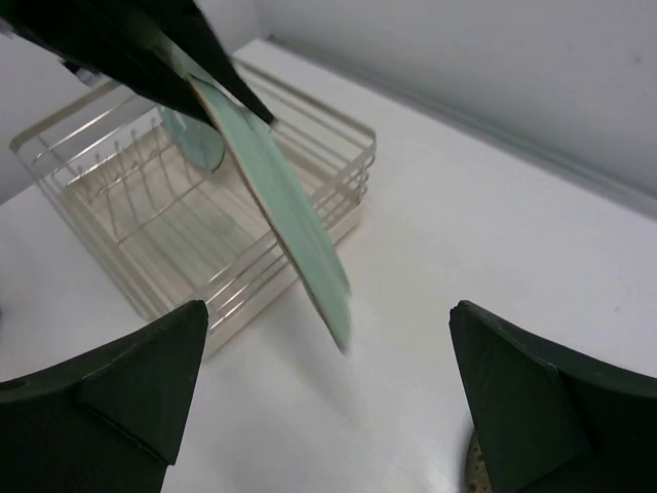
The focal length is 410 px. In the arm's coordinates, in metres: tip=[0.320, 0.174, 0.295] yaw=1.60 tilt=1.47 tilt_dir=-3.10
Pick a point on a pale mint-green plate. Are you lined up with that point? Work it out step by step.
Pale mint-green plate: at (268, 175)
Spot straight below the gripper: (372, 450)
Gap right in the image ≈ -0.026 m
Gap up in the image ≈ 0.065 m
Image right, in the arm's axes = (cos(yaw), sin(yaw)) = (cos(1.60), sin(1.60)) = (-0.029, 1.000)
Image up, in the arm's axes = (-sin(yaw), cos(yaw)) = (-1.000, -0.029)
Move = gap right × image right + gap up × image up = -0.026 × (-0.029, 1.000) + 0.065 × (-1.000, -0.029) = (-0.064, -0.028) m
Goal = tip + move = (0.320, 0.174) + (-0.064, -0.028) = (0.256, 0.146) m
Distance to move = √((-0.064)² + (-0.028)²) = 0.070 m
Lined up (within 0.02 m)? 0.070 ≥ 0.02, so no
